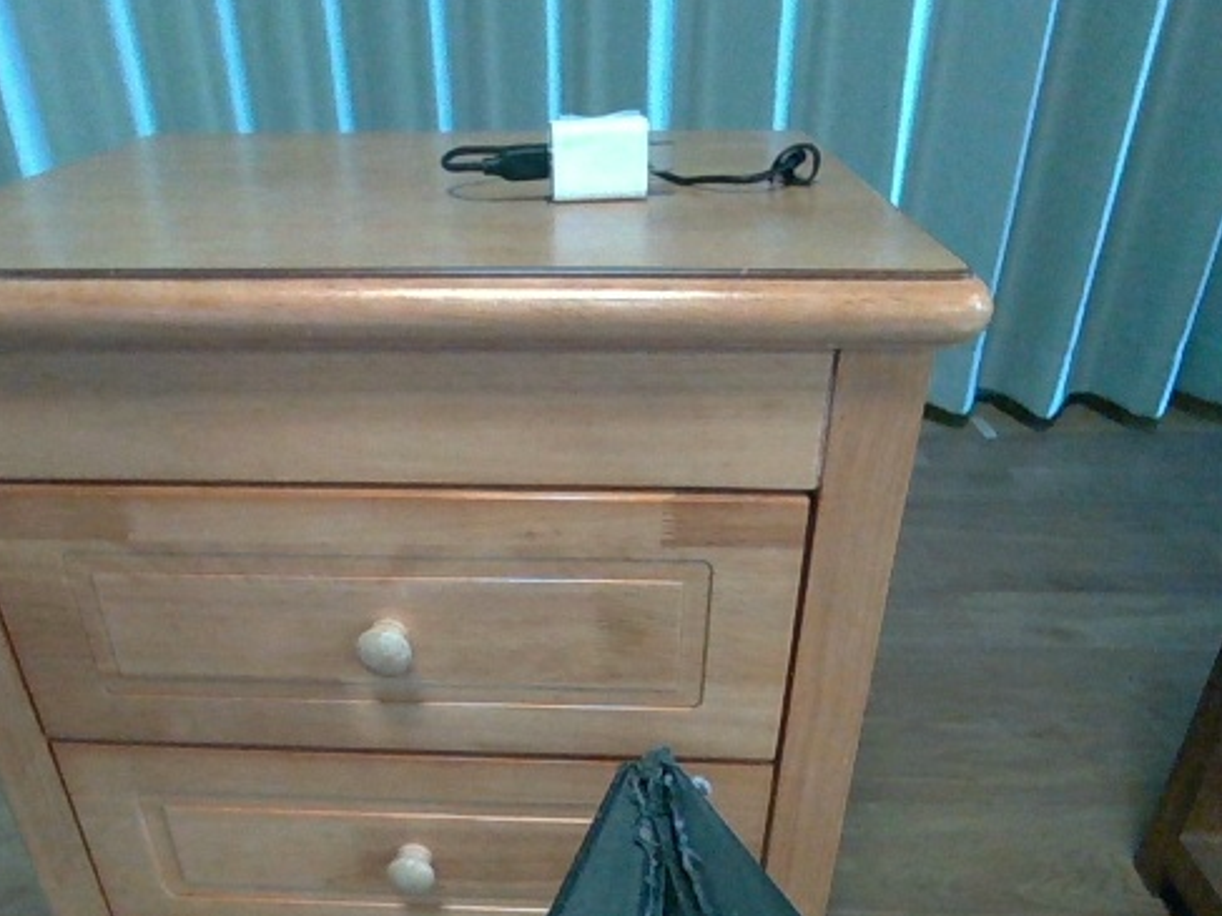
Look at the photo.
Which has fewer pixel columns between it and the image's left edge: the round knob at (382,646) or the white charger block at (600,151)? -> the round knob
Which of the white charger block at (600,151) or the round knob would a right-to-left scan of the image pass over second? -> the round knob
